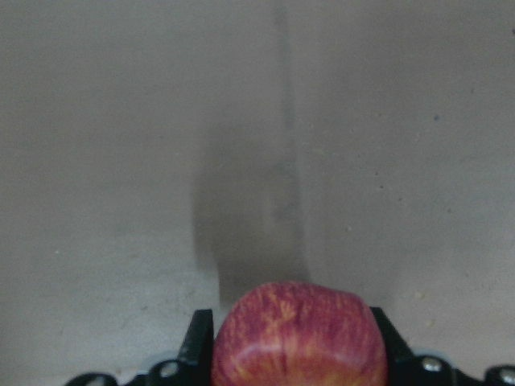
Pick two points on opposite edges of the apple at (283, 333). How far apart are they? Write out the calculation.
Physical size ≈ 5.4 cm
Endpoints: (218, 333), (380, 333)
Size in pixels = 380 - 218 = 162 px
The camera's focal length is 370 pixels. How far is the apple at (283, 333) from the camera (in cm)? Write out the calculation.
Distance from the camera = focal length * physical size / size in pixels = 370 * 5.4 / 162 = 12.3 cm
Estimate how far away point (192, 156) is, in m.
0.16
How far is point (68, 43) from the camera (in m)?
0.15
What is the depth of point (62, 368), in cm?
16.8
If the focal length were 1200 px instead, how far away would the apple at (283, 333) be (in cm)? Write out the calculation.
Distance from the camera = focal length * physical size / size in pixels = 1200 * 5.4 / 162 = 40.0 cm
